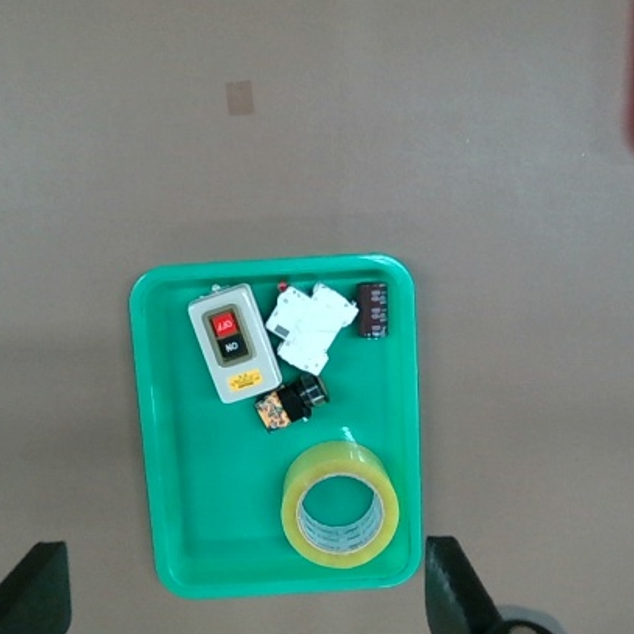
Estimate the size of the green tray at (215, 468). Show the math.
True size ≈ 32.9 cm
Opposite edges: (269, 261), (289, 592)
Apparent size = √((289 − 269)² + (592 − 261)²) = 332 px
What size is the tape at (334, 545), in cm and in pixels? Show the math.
True size ≈ 11.8 cm
Opposite edges: (340, 441), (340, 567)
Apparent size = 567 − 441 = 126 px
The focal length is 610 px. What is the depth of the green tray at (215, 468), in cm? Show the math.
Depth = focal length × true size / apparent size = 610 × 32.9 / 332 = 60.4 cm
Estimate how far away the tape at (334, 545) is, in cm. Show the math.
Depth = focal length × true size / apparent size = 610 × 11.8 / 126 = 57.1 cm
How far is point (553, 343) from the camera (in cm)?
59.2
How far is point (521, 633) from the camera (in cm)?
10.4
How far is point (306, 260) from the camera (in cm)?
55.8
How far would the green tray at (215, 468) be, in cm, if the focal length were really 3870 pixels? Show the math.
Depth = focal length × true size / apparent size = 3870 × 32.9 / 332 = 383.5 cm
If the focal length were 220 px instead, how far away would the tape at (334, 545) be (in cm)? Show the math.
Depth = focal length × true size / apparent size = 220 × 11.8 / 126 = 20.6 cm
